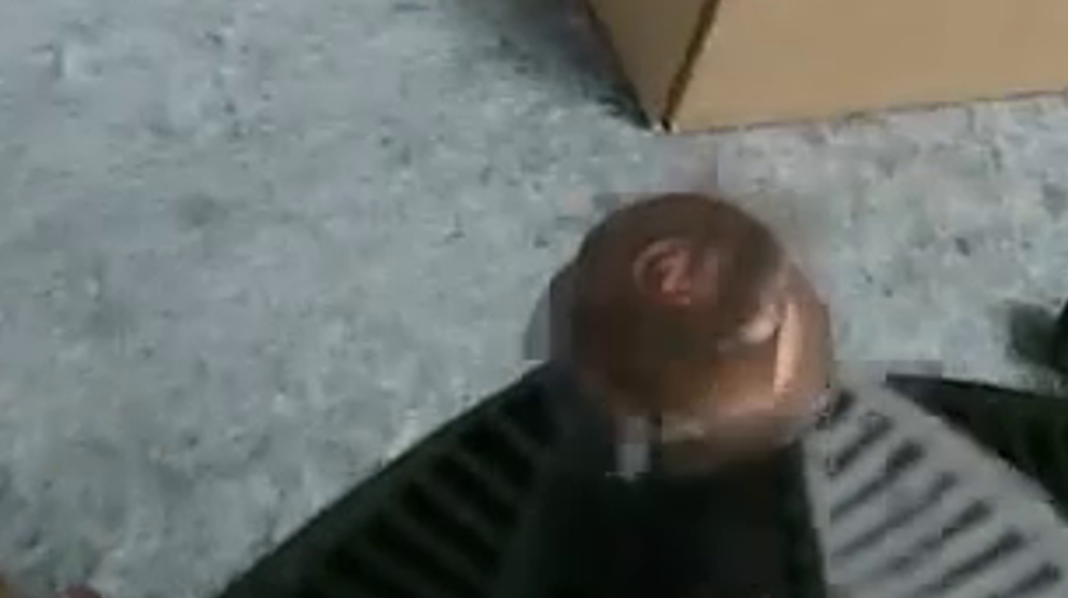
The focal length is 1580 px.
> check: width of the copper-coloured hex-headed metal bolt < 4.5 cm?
Yes.
